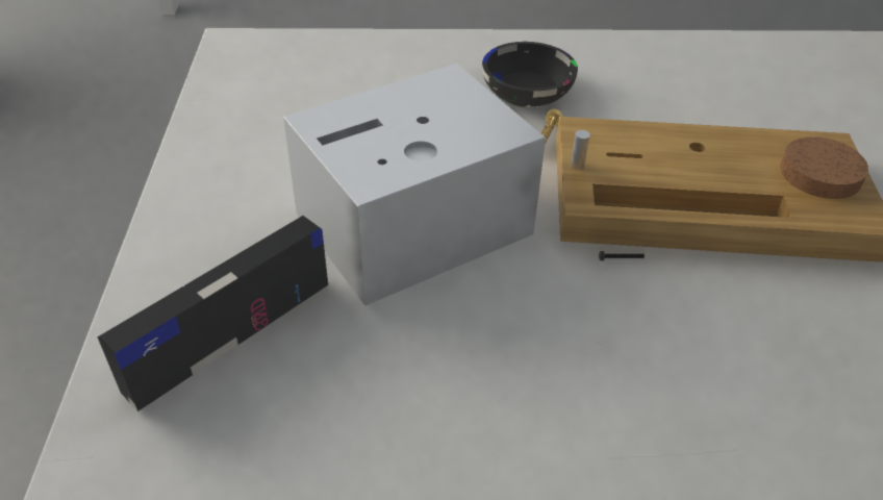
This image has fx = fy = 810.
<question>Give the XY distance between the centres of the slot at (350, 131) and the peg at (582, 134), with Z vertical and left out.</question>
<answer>14.0 cm</answer>
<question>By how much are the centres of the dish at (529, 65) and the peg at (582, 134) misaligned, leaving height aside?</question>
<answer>12.1 cm</answer>
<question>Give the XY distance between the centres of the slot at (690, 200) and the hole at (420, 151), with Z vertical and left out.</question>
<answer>16.1 cm</answer>
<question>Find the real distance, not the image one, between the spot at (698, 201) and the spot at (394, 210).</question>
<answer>19.9 cm</answer>
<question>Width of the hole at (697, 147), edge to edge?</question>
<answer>1.0 cm</answer>
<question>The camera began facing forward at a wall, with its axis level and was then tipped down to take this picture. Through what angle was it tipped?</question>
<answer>43 deg</answer>
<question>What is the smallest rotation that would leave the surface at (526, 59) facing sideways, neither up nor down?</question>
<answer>31 deg</answer>
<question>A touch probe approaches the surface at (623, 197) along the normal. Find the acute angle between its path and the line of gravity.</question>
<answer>90 deg</answer>
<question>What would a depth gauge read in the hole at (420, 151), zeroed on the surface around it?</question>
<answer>0.3 cm</answer>
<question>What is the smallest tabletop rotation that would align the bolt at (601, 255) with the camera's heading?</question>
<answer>88 deg</answer>
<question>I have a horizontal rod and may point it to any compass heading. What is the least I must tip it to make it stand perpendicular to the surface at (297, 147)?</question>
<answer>0 deg</answer>
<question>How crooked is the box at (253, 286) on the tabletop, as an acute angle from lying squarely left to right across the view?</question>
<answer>46 deg</answer>
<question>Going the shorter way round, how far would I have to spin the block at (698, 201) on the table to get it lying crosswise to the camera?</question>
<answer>4 deg</answer>
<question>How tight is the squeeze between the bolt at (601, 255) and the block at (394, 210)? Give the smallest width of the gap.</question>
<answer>4.1 cm</answer>
